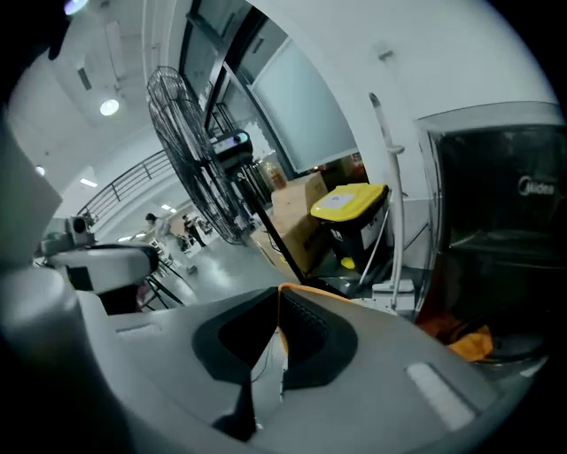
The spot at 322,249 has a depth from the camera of 113.7 cm.
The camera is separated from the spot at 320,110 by 94.2 cm.
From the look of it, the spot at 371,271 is 77.3 cm from the camera.
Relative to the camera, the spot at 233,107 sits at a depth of 154.9 cm.
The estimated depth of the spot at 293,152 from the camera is 144.0 cm.
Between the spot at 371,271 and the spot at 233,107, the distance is 253.0 cm.
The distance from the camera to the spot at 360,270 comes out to 80.9 cm.
